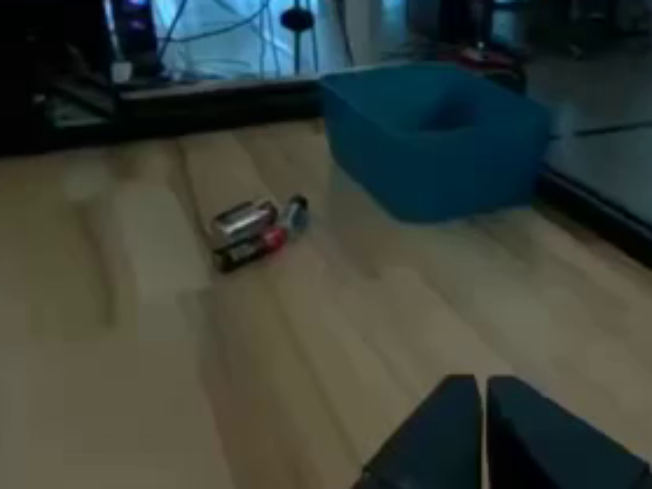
**Question:** Please determine how far apart the spot at x=487, y=17 and the spot at x=108, y=389 are. Give it in m.
**Answer:** Roughly 4.666 meters.

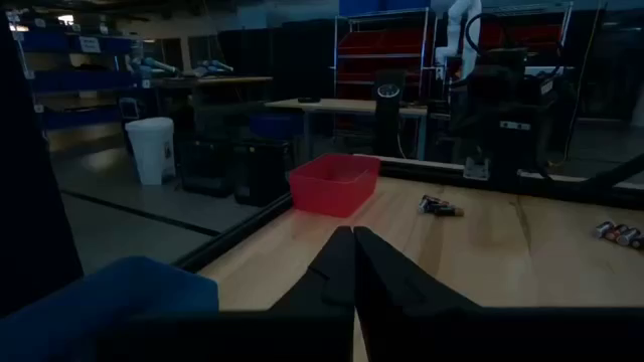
**Question:** Please determine how far apart the spot at x=352, y=72 and the spot at x=258, y=41 are. Give it in m.
**Answer:** Roughly 1.357 meters.

